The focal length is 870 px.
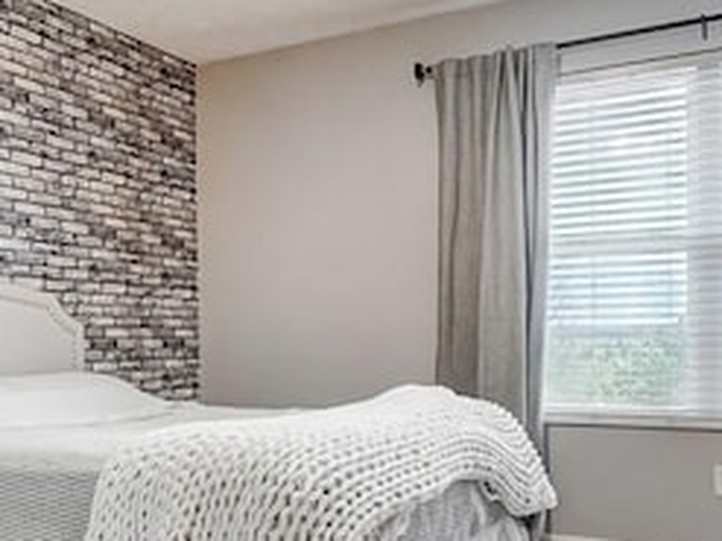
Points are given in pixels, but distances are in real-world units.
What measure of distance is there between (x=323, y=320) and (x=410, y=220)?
27.0 inches

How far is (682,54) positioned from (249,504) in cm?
291

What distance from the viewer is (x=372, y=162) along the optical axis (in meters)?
4.35

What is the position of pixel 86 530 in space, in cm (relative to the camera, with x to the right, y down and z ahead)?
(-59, 56, 183)

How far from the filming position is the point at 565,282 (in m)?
3.93

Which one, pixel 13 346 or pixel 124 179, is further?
pixel 124 179

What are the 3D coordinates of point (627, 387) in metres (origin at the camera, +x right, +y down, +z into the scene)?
(1.13, 0.51, 3.76)

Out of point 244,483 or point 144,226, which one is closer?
point 244,483

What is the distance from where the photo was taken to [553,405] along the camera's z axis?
389 centimetres

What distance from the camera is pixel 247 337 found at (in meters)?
4.65

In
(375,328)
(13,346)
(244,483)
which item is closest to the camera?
(244,483)

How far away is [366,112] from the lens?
439cm

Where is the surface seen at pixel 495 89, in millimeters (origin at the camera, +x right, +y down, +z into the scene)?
(596, -805, 3985)

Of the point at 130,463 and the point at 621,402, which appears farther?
the point at 621,402

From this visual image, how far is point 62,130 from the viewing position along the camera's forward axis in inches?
157

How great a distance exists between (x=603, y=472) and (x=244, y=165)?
2395mm

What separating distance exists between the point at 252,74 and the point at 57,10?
1.10m

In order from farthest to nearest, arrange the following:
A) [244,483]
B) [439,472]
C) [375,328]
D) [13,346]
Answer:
1. [375,328]
2. [13,346]
3. [439,472]
4. [244,483]

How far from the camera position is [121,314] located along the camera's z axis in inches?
169

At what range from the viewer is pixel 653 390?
3.72 meters

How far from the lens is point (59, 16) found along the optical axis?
400cm

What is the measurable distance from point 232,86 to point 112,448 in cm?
310

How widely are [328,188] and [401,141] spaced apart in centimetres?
46
